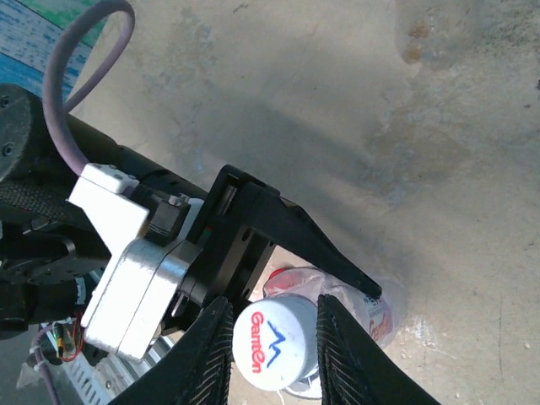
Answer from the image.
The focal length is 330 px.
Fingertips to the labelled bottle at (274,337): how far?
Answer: About 2.8 cm.
